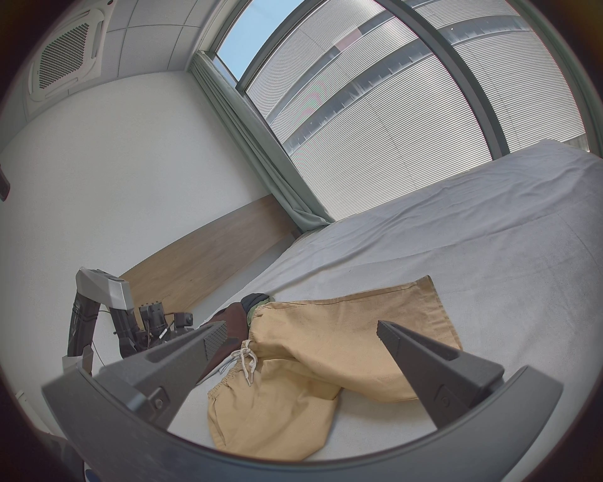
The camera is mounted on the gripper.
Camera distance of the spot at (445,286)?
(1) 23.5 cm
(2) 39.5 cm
1

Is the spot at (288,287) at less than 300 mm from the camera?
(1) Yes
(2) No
2

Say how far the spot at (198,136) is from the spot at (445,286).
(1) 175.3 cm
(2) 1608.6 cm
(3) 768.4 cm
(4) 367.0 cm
1

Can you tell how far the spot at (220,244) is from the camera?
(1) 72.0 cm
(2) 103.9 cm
2

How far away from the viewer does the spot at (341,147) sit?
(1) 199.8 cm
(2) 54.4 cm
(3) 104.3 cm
3

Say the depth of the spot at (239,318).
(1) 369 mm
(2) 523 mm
2

